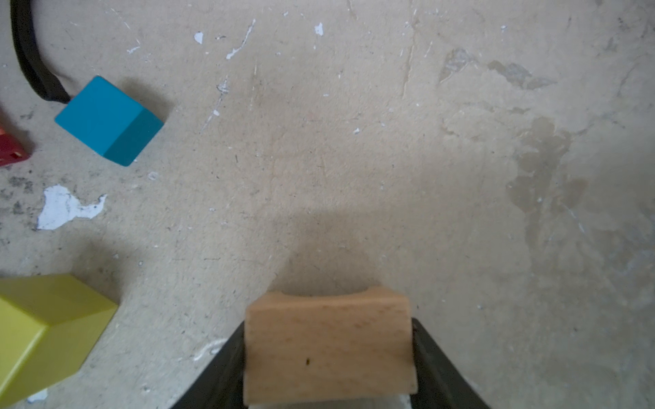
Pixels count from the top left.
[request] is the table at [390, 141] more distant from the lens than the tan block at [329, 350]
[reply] yes
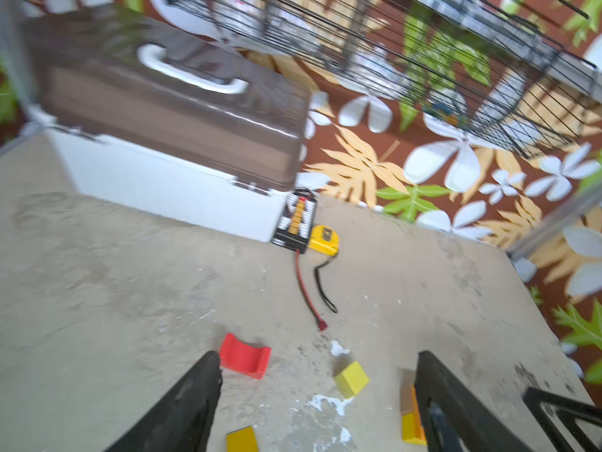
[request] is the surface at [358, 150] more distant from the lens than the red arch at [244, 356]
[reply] yes
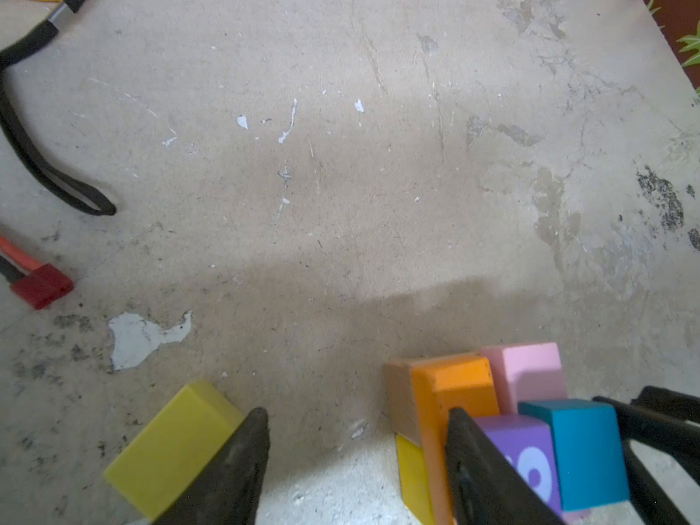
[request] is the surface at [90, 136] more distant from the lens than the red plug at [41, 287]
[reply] yes
